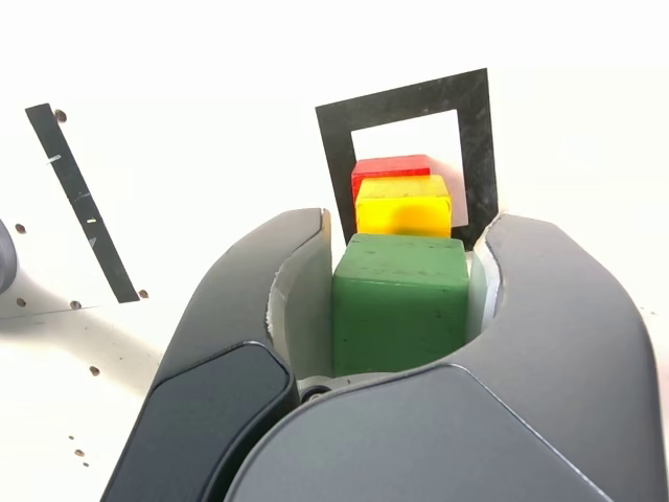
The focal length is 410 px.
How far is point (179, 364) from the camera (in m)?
0.072
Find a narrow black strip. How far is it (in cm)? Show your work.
Location: (81, 205)
Edges: (37, 106), (131, 301)
Apparent span = sqrt((131 - 37)**2 + (301 - 106)**2) = 216 px
Physical span ~ 14.9 cm
Distance = focal length * physical span / apparent span = 410 * 14.9 / 216 = 28.3 cm
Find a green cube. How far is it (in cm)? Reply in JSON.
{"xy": [400, 300], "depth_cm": 11.2}
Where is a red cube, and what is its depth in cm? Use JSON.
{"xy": [389, 165], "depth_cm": 22.3}
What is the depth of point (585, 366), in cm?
6.1
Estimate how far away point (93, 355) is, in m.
0.350
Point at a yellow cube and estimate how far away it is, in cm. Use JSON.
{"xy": [405, 207], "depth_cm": 17.7}
